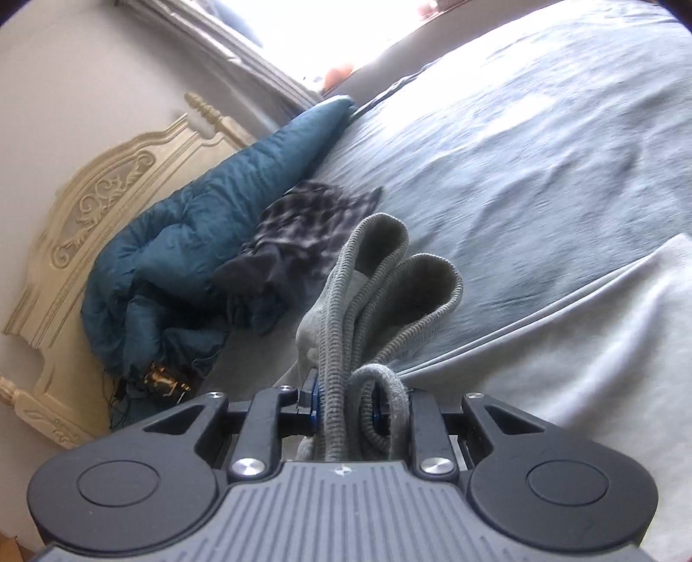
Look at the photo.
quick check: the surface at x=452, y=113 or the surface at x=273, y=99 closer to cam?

the surface at x=452, y=113

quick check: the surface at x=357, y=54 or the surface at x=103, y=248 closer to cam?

the surface at x=103, y=248

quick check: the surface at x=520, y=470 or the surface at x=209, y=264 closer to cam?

the surface at x=520, y=470

